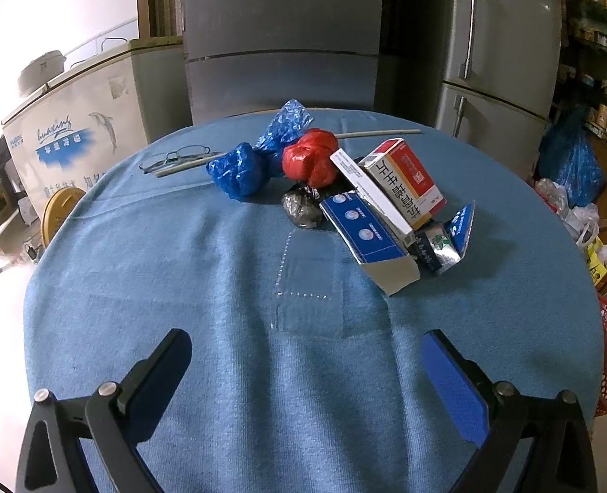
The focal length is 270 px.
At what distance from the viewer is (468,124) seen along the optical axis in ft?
2.37

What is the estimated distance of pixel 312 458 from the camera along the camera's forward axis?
126 millimetres

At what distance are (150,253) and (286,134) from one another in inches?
7.83

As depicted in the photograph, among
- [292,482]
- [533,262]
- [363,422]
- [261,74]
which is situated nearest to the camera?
[292,482]

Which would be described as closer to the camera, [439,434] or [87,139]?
[439,434]

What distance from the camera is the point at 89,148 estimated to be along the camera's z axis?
835 mm

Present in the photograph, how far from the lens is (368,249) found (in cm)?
19.2

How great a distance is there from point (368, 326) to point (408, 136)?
481 millimetres

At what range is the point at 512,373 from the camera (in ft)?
0.51

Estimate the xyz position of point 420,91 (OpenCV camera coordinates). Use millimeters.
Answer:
(472, -635, 888)

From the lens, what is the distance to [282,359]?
178mm

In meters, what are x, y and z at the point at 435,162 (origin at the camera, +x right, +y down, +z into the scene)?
(0.238, -0.153, 0.430)

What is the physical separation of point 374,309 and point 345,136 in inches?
15.38

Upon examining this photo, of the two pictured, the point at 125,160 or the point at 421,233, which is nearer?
the point at 421,233

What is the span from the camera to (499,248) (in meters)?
0.27

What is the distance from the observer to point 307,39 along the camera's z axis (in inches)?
22.97

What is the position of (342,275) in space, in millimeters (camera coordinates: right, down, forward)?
(35, 26, 236)

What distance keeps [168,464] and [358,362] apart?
0.15m

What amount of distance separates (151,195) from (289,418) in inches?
13.41

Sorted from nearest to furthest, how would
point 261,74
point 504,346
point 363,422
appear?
point 363,422 < point 504,346 < point 261,74

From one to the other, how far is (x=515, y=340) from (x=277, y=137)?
1.075 feet

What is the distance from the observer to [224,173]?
0.29 meters
